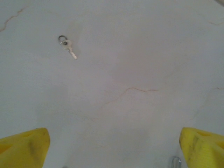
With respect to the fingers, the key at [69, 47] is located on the left.
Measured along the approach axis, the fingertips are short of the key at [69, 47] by 155 mm.
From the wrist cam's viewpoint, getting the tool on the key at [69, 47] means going up.
